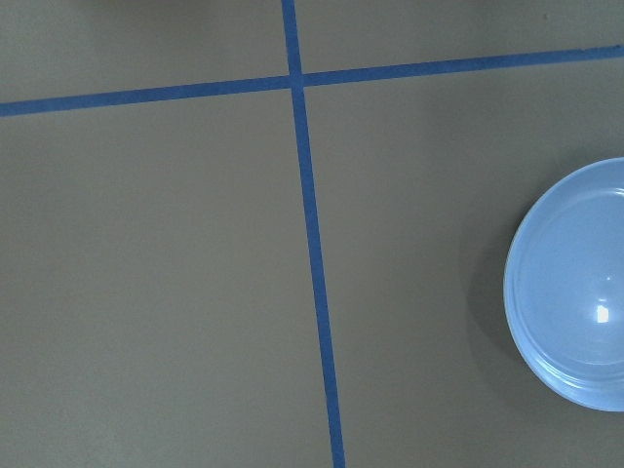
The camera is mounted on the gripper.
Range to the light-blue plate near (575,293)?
37.7 cm.
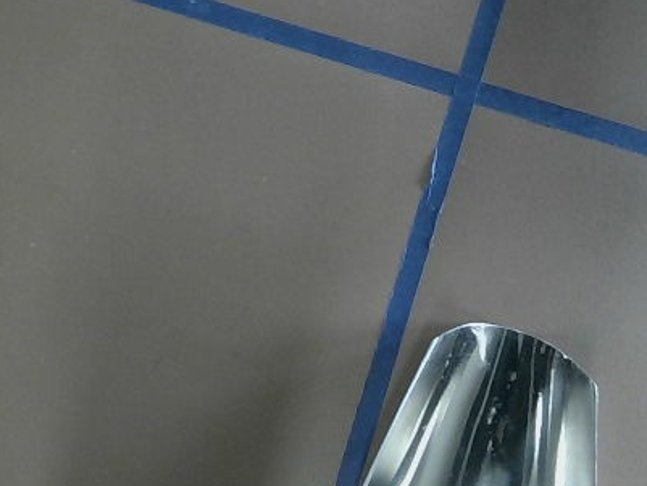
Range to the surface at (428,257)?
31.9 cm.
